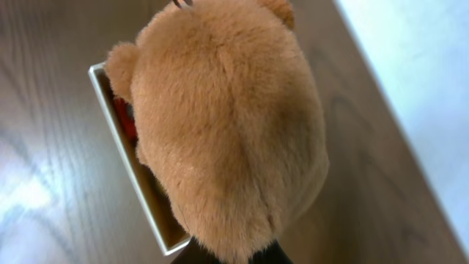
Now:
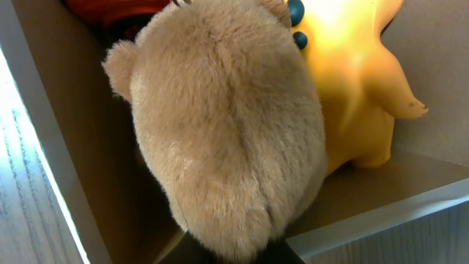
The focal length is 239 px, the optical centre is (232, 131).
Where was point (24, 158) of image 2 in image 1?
[91, 222]
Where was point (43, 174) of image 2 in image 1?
[101, 230]
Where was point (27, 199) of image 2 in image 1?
[92, 249]
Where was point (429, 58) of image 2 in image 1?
hidden
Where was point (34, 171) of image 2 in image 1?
[96, 229]
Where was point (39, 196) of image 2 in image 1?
[99, 245]
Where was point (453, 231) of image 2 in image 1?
[371, 219]
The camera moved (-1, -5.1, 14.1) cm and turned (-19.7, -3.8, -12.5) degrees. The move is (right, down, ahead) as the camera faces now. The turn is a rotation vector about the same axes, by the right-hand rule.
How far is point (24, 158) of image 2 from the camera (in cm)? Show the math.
Same point in image 1: (91, 222)
Lens distortion: small
With the camera's turn undone = (91, 222) rotated by (19.7, 3.8, 12.5) degrees = (111, 107)
Parallax in x = 111 − 24 = 87 px
Pixels from centre = 111 − 232 = -121 px
Depth = (focal length × move right − pixels from centre × move ahead) ÷ parallax = (239 × (-1) − (-121) × 14.1) ÷ 87 = (-239 − (-1706.1)) ÷ 87 = 1467.1 ÷ 87 = 16.9 cm
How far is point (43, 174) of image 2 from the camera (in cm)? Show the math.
Same point in image 1: (101, 230)
Lens distortion: small
With the camera's turn undone = (101, 230) rotated by (19.7, 3.8, 12.5) degrees = (120, 116)
Parallax in x = 120 − 43 = 77 px
Pixels from centre = 120 − 232 = -112 px
Depth = (focal length × move right − pixels from centre × move ahead) ÷ parallax = (239 × (-1) − (-112) × 14.1) ÷ 77 = (-239 − (-1579.2)) ÷ 77 = 1340.2 ÷ 77 = 17.4 cm
